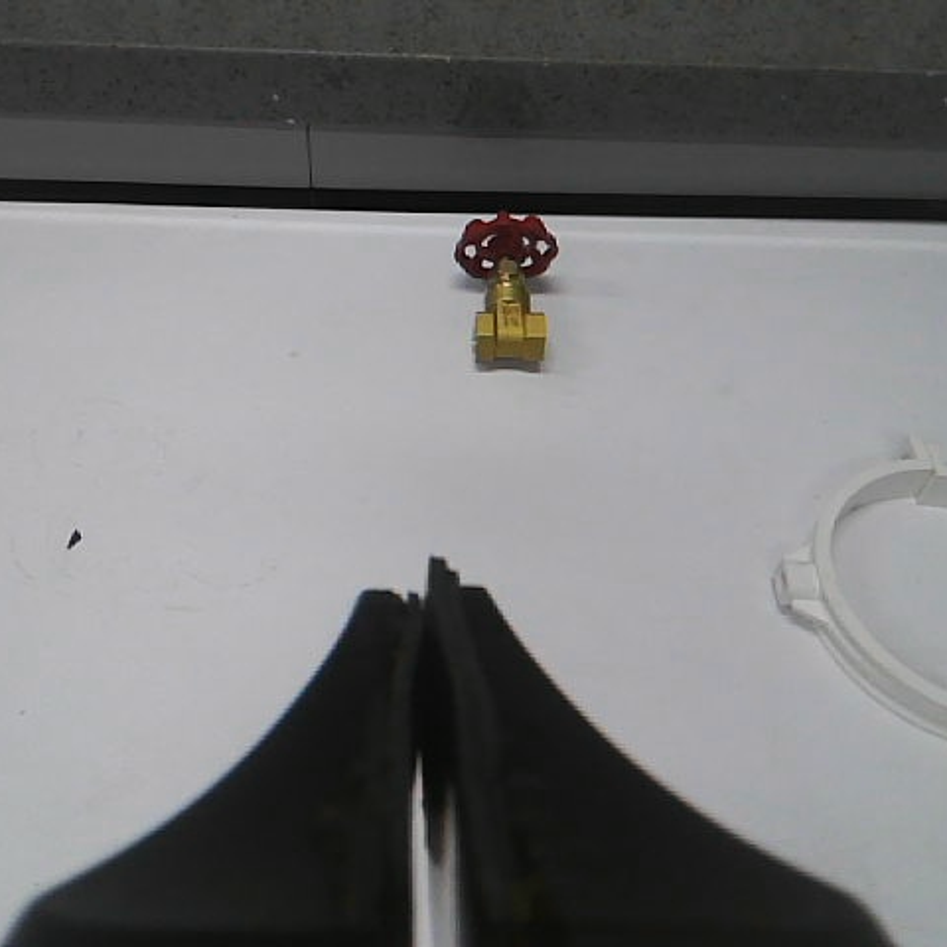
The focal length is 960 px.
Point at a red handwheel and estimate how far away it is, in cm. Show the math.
Location: (521, 237)
Edges: (456, 246), (554, 242)
Apparent span = √((554 - 456)² + (246 - 242)²) = 98 px
Real span ≈ 5.0 cm
Depth = focal length × real span / apparent span = 960 × 5.0 / 98 = 49.0 cm
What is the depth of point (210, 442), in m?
0.44
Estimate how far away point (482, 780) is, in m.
0.08
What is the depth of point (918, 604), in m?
0.39
